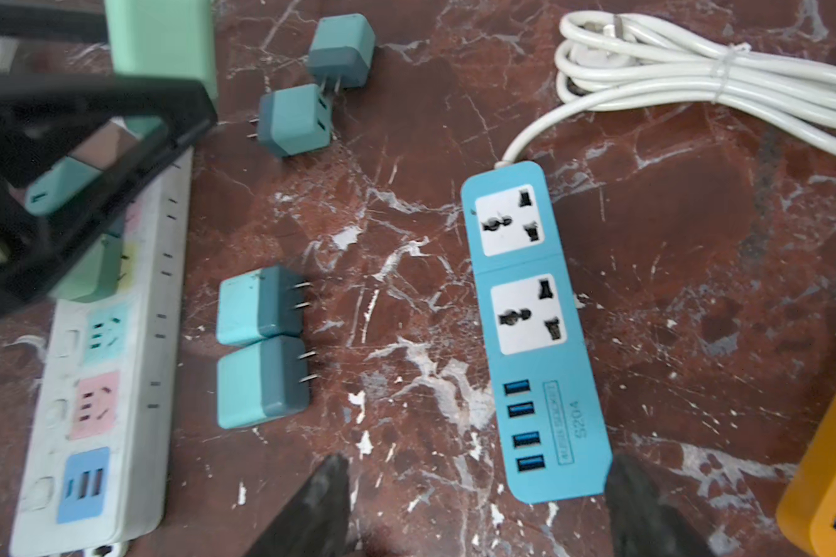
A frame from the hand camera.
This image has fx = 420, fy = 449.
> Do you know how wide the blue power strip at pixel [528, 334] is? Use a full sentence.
To fit around the blue power strip at pixel [528, 334], the fingers should spread 4.8 cm.
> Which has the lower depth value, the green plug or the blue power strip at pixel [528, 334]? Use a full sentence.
Out of the green plug and the blue power strip at pixel [528, 334], closest to the camera is the green plug.
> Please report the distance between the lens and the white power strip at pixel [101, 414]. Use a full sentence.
From the lens, the white power strip at pixel [101, 414] is about 26.3 cm away.
